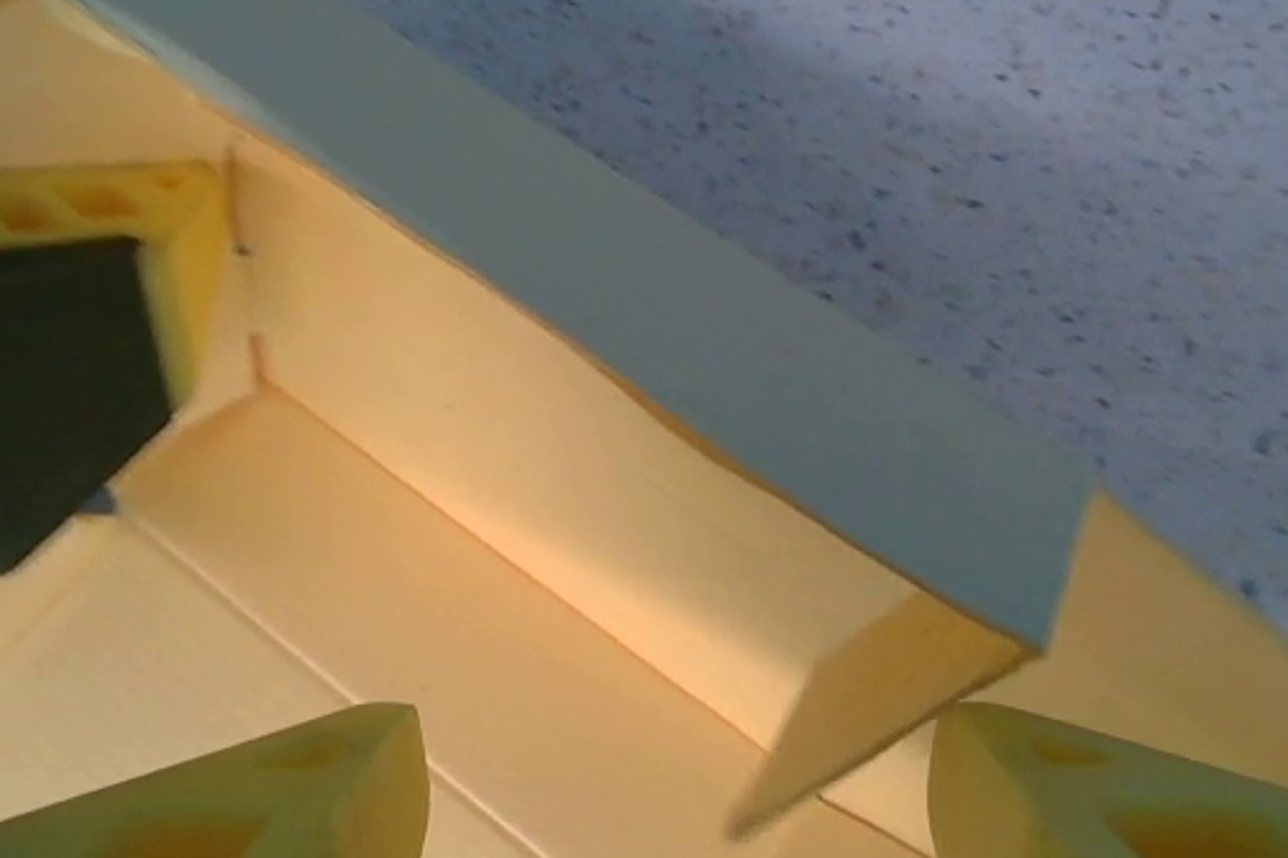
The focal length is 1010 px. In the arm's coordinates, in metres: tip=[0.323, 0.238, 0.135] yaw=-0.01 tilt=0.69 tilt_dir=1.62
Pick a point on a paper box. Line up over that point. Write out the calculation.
Paper box: at (523, 467)
Where the gripper would land: (700, 683)
Gap right in the picture: about -0.030 m
Gap up in the picture: about 0.039 m
Picture right, in the arm's axes = (cos(yaw), sin(yaw)) = (cos(-0.01), sin(-0.01)) = (1.000, -0.010)
Picture up, in the arm's axes = (-sin(yaw), cos(yaw)) = (0.010, 1.000)
Move = gap right * picture right + gap up * picture up = -0.030 * (1.000, -0.010) + 0.039 * (0.010, 1.000) = (-0.030, 0.039) m
Goal = tip + move = (0.323, 0.238) + (-0.030, 0.039) = (0.293, 0.277) m
Length of the move = sqrt((-0.030)^2 + 0.039^2) = 0.049 m
Already lined up (within 0.02 m)? 0.049 >= 0.02, so no
